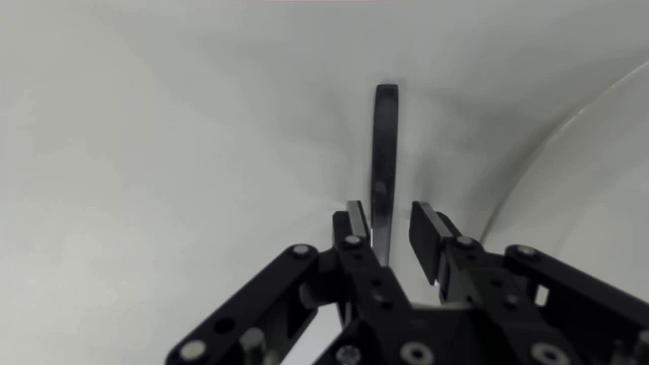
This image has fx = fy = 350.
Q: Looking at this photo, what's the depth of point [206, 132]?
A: 17.0 centimetres, roughly.
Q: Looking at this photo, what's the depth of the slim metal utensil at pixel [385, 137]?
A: 16.1 centimetres, roughly.
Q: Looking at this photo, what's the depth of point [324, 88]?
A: 16.2 centimetres, roughly.
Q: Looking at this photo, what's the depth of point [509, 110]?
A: 16.0 centimetres, roughly.
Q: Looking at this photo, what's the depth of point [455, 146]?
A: 16.6 centimetres, roughly.
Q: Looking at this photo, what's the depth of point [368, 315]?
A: 8.3 centimetres, roughly.
